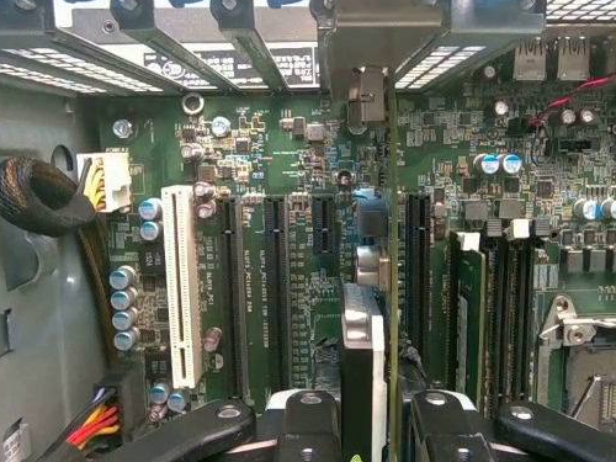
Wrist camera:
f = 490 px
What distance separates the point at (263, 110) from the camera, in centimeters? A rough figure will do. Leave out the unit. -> 21
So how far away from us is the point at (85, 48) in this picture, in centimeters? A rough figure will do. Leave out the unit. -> 12
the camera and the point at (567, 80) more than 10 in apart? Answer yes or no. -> No
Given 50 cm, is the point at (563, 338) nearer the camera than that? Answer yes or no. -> Yes
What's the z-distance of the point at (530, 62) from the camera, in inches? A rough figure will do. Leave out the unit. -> 7
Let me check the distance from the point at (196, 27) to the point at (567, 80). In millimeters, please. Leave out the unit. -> 154
